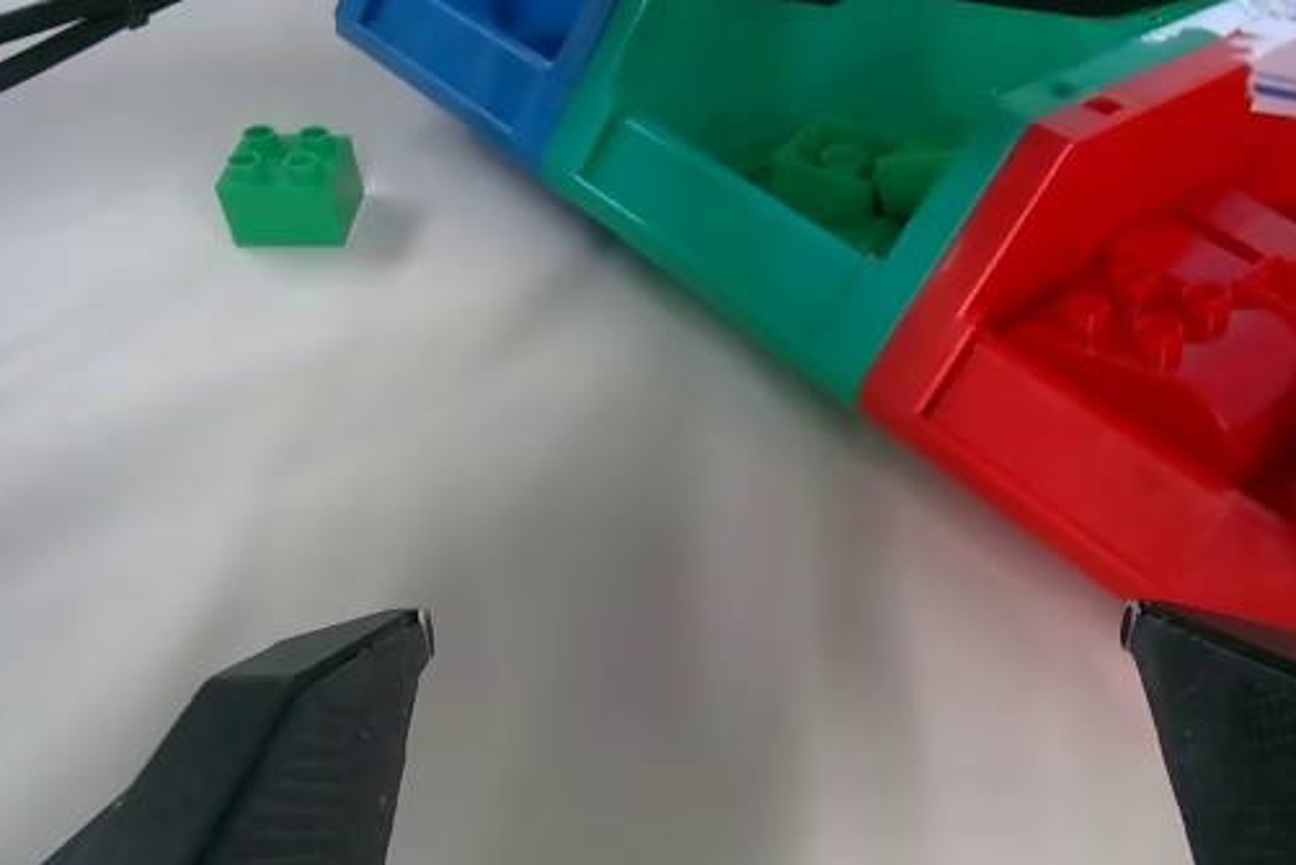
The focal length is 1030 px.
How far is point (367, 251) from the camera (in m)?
0.307
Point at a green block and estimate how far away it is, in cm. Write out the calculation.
Position in the image: (293, 189)
Edge pixels: (218, 185), (362, 185)
Size in the image = 362 - 218 = 144 px
Physical size ≈ 4.0 cm
Distance from the camera = focal length * physical size / size in the image = 1030 * 4.0 / 144 = 28.6 cm
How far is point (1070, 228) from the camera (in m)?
0.218
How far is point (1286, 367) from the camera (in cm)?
20.3
